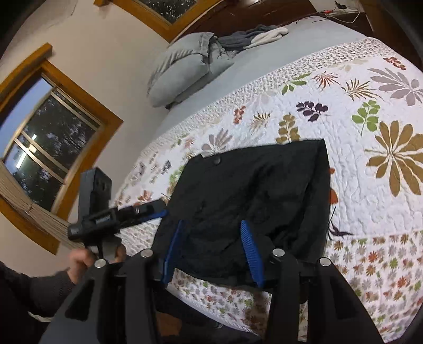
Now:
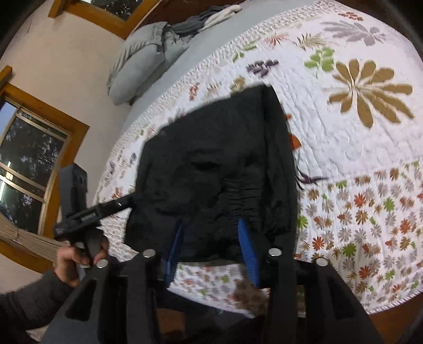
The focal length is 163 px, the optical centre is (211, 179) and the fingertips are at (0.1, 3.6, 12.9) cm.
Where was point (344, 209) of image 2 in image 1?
[359, 262]
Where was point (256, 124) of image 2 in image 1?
[304, 174]
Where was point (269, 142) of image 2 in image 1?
[311, 191]
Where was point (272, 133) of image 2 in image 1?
[317, 185]
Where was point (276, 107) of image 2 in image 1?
[325, 162]
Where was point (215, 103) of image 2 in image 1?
[273, 146]
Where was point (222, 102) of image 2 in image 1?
[280, 147]
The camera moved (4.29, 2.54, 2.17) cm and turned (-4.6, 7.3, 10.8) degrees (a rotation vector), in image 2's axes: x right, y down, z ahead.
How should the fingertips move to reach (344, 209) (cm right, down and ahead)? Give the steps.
Match in image 1: (359, 262)
Lens distortion: too large to triangulate
Depth by eye ≈ 11.4 cm
Right of the camera ≈ 12.7 cm
Down from the camera ≈ 2.8 cm
From the fingertips = (right, down, depth) - fingertips = (12.7, 2.8, 11.4) - (0.1, 3.6, 12.9) = (12.6, -0.8, -1.5) cm
Would closing now pinch that exact spot? no
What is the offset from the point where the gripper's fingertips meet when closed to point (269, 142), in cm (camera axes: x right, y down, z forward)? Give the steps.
Match in image 1: (311, 191)
Lens distortion: too large to triangulate
Depth by eye ≈ 16.5 cm
Right of the camera ≈ 6.2 cm
Down from the camera ≈ -4.1 cm
From the fingertips = (right, down, depth) - fingertips = (6.2, -4.1, 16.5) - (0.1, 3.6, 12.9) = (6.1, -7.7, 3.6) cm
Would closing now pinch that exact spot? no
